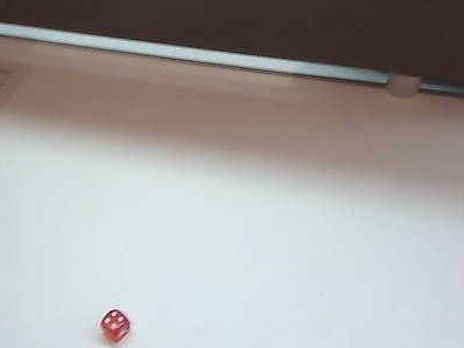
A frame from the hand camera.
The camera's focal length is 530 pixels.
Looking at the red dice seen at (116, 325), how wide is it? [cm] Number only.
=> 1.6
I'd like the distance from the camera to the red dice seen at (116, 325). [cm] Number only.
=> 28.9
